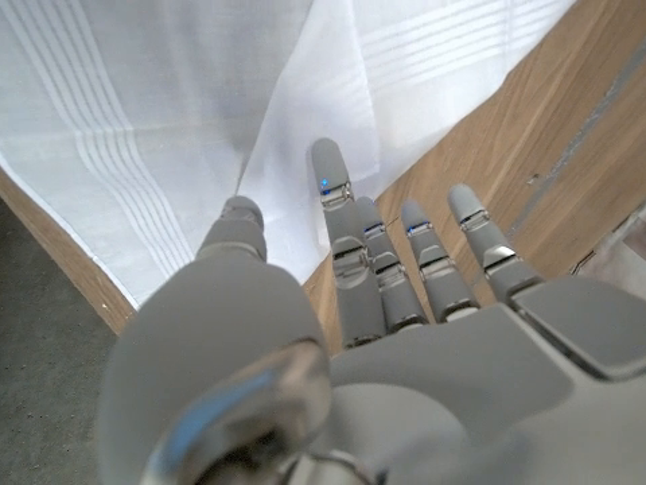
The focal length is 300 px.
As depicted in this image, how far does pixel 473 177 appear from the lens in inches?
11.20

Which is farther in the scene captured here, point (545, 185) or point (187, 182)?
point (545, 185)

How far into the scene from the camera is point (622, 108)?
0.274 m

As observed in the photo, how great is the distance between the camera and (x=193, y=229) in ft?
0.781

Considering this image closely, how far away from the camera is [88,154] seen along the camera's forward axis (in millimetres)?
181

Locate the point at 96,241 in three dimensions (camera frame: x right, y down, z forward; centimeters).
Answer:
(-15.6, 0.0, 22.1)

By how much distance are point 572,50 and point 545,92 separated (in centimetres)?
2.9

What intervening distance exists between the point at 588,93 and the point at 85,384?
3.082ft

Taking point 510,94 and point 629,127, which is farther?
point 629,127

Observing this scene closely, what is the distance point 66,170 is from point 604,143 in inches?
18.67

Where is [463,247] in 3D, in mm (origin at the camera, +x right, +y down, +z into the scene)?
(183, 6, 373)

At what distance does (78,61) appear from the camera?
152 millimetres

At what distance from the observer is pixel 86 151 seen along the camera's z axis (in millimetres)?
180

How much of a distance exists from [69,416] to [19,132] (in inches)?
27.68

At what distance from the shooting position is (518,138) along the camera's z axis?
0.868 feet

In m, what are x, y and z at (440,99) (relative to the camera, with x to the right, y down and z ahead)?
(0.073, -0.081, 0.182)

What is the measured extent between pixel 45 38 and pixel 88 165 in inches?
2.35

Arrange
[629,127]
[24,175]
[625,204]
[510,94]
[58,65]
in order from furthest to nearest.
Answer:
[625,204], [629,127], [510,94], [24,175], [58,65]

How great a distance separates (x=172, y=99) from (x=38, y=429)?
2.529ft

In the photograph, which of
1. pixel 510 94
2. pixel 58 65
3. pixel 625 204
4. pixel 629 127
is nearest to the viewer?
pixel 58 65

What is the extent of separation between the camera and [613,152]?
32.1 centimetres

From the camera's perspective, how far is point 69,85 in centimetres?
15.8

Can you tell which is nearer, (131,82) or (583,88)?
(131,82)
